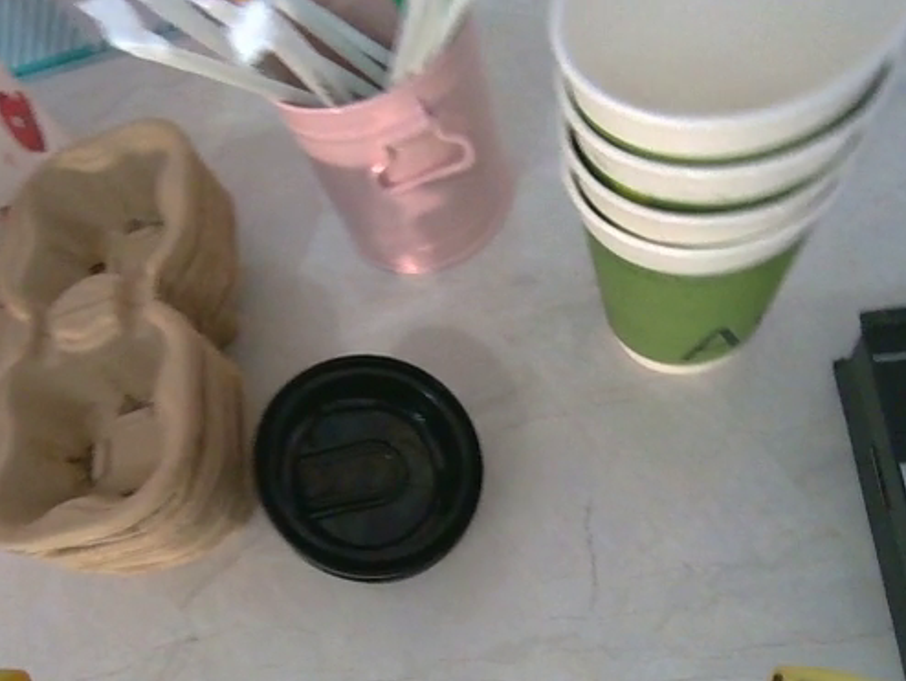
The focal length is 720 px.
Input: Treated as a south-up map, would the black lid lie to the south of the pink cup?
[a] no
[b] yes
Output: a
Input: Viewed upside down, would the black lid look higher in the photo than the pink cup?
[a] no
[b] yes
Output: b
